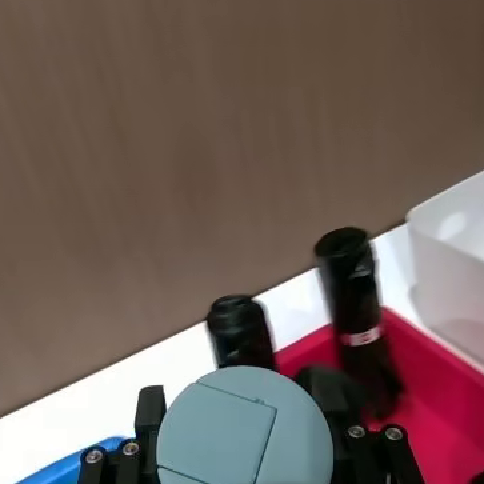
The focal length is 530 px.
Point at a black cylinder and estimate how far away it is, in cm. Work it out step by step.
Pixel: (238, 328)
Endpoints: (211, 340), (268, 329)
Size in pixels = √((268 - 211)² + (340 - 329)²) = 58 px
True size ≈ 3.9 cm
Distance = focal length × true size / size in pixels = 530 × 3.9 / 58 = 35.6 cm
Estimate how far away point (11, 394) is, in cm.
50.5
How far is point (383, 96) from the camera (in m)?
0.587
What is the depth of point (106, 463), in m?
0.149
